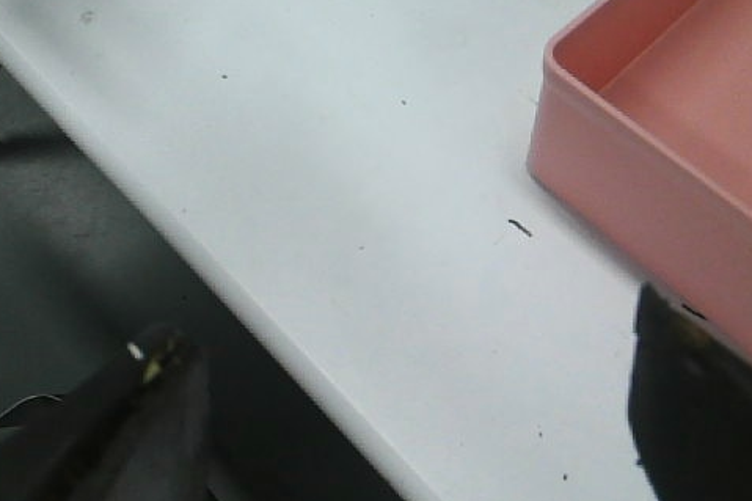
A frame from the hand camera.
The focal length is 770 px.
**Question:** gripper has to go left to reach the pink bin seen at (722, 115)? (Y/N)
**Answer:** N

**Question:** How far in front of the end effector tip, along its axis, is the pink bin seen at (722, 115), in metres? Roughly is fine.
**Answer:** The pink bin seen at (722, 115) is 0.34 metres ahead.

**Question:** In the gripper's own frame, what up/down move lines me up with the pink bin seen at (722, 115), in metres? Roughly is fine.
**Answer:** The up/down offset of the pink bin seen at (722, 115) from the tool axis, in the end effector's frame, is 0.06 metres down.

